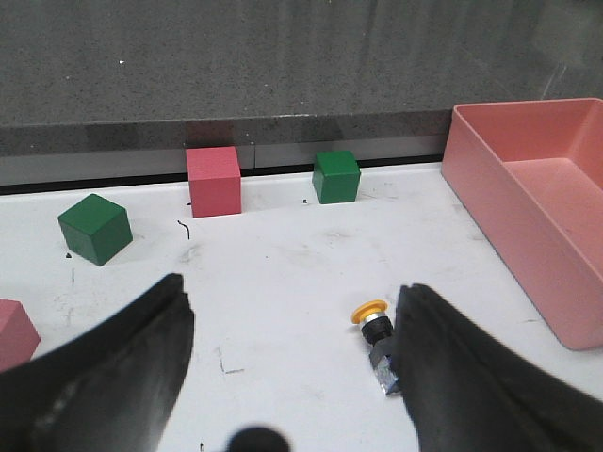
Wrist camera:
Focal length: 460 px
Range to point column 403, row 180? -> I'd say 648 mm.
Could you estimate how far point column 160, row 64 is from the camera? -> It's roughly 638 mm from the lens.
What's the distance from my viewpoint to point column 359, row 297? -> Maybe 492 mm.
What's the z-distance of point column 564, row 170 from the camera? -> Estimated at 690 mm.
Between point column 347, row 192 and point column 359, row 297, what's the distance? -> 151 mm
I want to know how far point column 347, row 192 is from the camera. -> It's 591 mm away.
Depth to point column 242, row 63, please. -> Somewhere near 664 mm.
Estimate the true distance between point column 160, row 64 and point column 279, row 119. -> Straight line: 199 mm.
